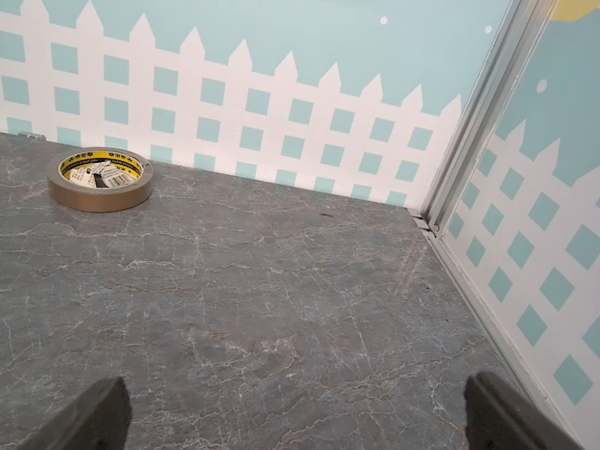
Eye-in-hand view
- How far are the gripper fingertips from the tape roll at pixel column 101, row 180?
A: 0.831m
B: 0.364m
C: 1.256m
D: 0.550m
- B
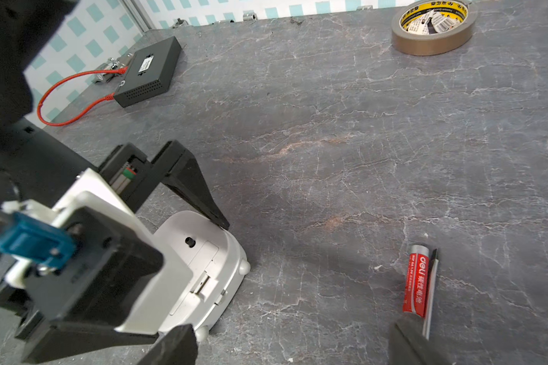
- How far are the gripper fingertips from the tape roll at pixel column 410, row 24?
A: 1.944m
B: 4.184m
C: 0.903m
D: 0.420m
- D
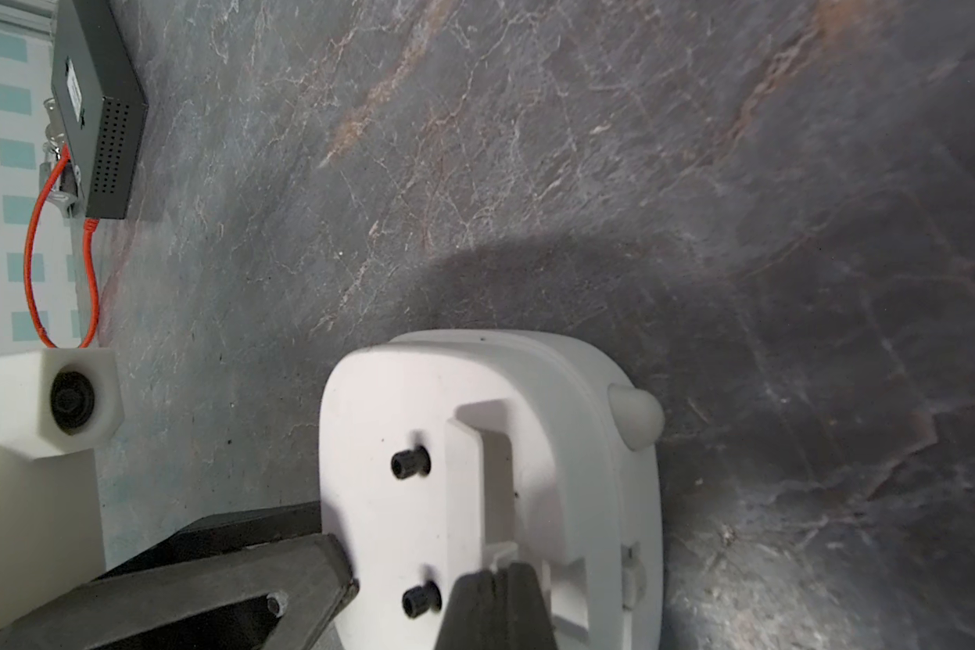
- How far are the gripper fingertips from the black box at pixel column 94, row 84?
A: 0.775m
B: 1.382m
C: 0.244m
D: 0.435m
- D
